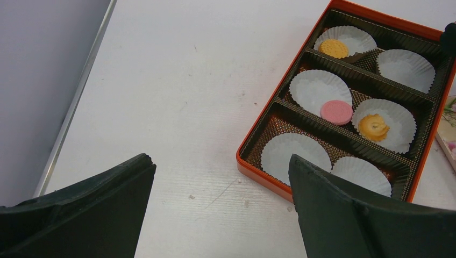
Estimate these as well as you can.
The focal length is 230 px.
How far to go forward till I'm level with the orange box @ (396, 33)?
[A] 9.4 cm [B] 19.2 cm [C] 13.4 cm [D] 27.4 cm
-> [D]
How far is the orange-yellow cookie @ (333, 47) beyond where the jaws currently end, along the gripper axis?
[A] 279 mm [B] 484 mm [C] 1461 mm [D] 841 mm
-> [A]
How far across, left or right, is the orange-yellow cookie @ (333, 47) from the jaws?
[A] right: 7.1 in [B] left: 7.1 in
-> [A]
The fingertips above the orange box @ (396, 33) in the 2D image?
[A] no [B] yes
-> [A]
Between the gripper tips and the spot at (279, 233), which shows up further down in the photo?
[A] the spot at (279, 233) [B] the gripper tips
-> [A]
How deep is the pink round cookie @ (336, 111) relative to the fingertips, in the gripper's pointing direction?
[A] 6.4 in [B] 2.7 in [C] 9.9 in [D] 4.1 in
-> [A]
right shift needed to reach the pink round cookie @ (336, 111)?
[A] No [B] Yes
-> [B]
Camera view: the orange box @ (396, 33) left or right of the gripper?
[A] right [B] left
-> [A]
